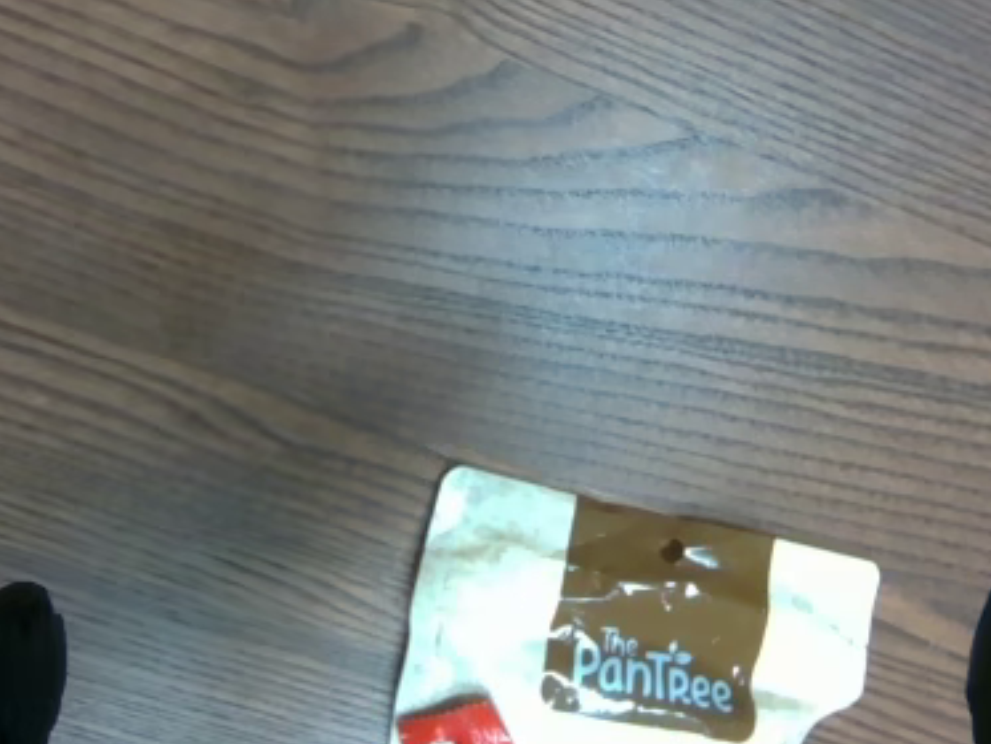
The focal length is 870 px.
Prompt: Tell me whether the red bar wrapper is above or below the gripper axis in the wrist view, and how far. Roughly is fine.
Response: From the hand camera's perspective, the red bar wrapper is offset from the gripper centerline by 17cm down.

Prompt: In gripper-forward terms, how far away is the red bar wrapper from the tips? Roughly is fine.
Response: In the pointing direction, the distance still to close between the jaws and the red bar wrapper is 12cm.

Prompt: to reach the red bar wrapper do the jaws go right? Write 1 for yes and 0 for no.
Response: 0

